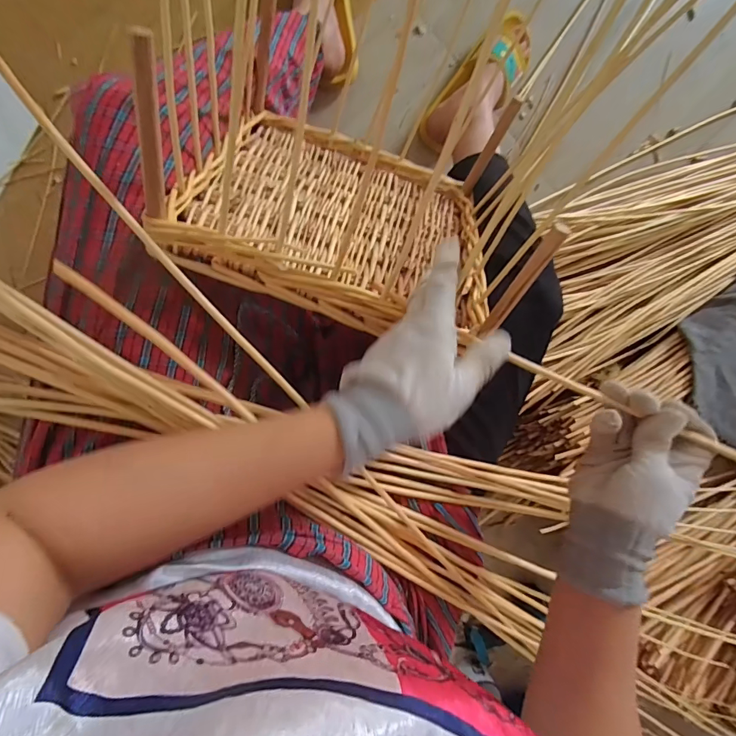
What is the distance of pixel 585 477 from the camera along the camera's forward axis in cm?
37.4

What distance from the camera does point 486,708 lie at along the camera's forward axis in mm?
210

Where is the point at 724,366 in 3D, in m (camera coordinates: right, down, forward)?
(0.571, -0.004, 0.695)

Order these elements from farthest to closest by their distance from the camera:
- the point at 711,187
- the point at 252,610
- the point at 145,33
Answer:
the point at 711,187
the point at 145,33
the point at 252,610

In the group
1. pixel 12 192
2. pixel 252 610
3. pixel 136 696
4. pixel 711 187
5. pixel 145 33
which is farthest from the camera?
pixel 711 187

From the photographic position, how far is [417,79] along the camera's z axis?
71.7 centimetres

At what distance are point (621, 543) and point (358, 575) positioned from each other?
0.204 meters

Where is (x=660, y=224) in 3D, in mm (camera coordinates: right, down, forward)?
(519, -256, 764)

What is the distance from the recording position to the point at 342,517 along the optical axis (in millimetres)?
380

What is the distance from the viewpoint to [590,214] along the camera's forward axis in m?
0.734

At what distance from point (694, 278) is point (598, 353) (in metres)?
0.246

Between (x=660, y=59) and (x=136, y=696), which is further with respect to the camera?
(x=660, y=59)

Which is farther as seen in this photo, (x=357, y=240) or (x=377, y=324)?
(x=357, y=240)

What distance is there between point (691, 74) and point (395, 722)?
3.454 feet

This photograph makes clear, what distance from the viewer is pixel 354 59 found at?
0.680m

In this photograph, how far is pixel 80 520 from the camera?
0.718 ft

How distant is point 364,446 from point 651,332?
0.733 m

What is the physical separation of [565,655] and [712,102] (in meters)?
0.972

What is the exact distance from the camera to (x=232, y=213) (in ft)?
1.326

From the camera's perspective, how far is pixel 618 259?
2.548 ft

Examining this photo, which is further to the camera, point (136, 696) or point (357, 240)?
point (357, 240)

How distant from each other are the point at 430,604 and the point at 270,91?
61.7cm

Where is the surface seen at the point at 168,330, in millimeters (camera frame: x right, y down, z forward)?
(-179, -34, 370)
